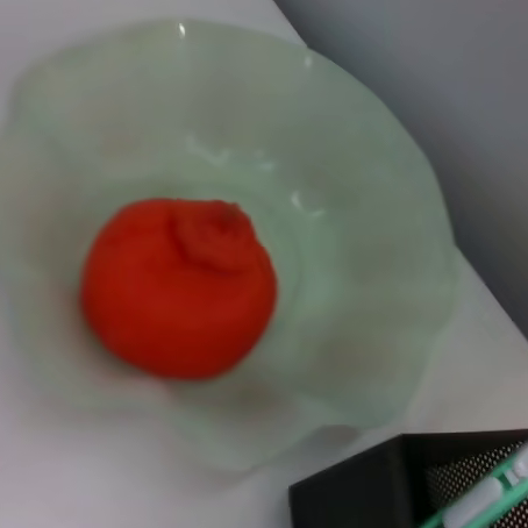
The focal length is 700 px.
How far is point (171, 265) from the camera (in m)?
0.289
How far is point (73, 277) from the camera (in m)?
0.329
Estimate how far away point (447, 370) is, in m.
0.392
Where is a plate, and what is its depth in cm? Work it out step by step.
Location: (349, 173)
Endpoints: (137, 409), (301, 45)
Size in pixels = √((301 - 137)² + (409 - 45)²) = 399 px
Actual size ≈ 19.9 cm
Depth = focal length · actual size / size in pixels = 700 · 19.9 / 399 = 34.9 cm
